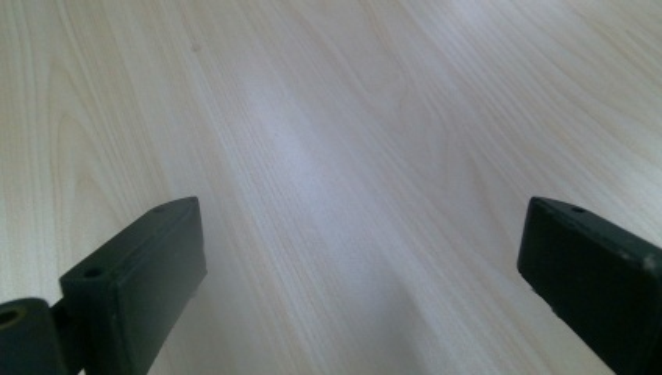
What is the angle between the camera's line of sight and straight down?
24 deg.

